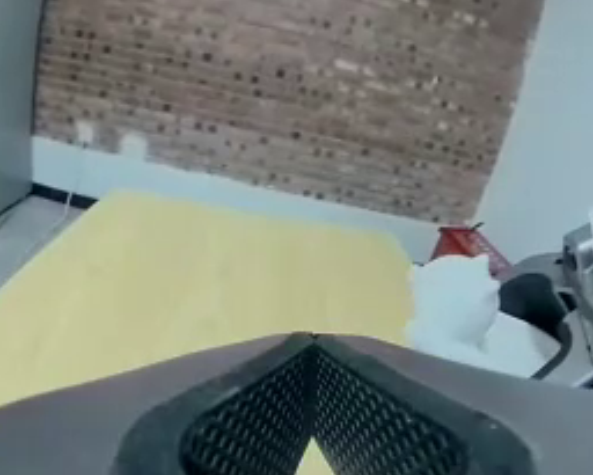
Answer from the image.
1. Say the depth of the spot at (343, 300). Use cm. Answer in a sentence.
Measured from the camera, the spot at (343, 300) is 52.5 cm away.
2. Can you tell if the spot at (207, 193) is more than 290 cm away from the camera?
No
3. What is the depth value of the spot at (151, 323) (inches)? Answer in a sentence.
The depth of the spot at (151, 323) is 16.0 in.
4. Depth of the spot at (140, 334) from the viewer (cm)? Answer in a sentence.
The depth of the spot at (140, 334) is 38.7 cm.
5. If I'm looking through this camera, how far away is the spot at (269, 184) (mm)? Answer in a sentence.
The camera sees the spot at (269, 184) at a depth of 1813 mm.
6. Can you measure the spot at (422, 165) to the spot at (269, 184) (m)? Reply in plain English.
Straight-line distance, the spot at (422, 165) to the spot at (269, 184): 0.831 m.
